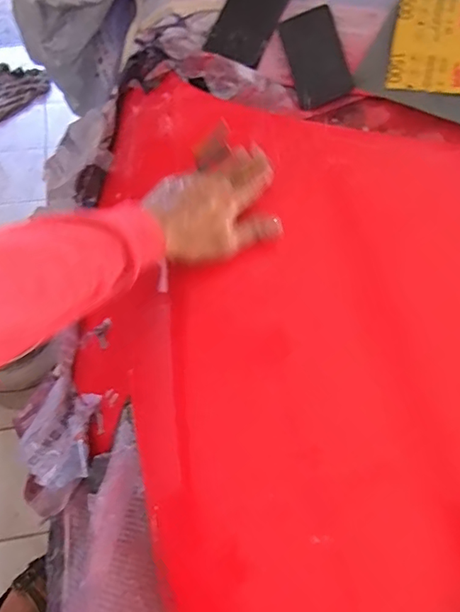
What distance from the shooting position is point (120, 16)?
865mm

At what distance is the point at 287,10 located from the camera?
2.260ft

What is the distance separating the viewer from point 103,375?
0.573 m

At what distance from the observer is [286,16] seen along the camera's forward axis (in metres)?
0.687

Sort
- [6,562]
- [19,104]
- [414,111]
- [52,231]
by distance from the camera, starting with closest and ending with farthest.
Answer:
[52,231]
[414,111]
[6,562]
[19,104]

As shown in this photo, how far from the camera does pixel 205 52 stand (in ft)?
2.257

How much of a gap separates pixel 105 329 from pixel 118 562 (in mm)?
256

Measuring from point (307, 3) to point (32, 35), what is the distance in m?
0.511

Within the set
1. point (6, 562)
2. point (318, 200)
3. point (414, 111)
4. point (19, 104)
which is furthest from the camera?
point (19, 104)

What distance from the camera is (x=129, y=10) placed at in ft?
2.804

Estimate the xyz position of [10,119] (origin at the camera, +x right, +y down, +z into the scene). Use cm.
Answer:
(-92.4, -78.5, 215.5)

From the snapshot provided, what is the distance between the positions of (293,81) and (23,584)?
121.1cm

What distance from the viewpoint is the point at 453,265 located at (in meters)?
0.555

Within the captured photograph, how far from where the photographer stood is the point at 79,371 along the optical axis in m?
0.610

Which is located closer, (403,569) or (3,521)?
(403,569)

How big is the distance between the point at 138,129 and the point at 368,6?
341 millimetres

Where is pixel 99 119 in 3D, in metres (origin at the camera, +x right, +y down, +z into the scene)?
(-0.192, -0.274, 0.757)

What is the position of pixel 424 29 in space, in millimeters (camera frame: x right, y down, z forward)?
(241, -343, 656)

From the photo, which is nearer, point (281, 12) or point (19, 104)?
point (281, 12)

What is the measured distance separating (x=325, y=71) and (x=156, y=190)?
29.6 cm

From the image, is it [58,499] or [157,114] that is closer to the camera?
[58,499]

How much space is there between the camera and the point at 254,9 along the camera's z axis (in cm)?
70.2

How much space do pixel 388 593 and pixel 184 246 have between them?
13.82 inches
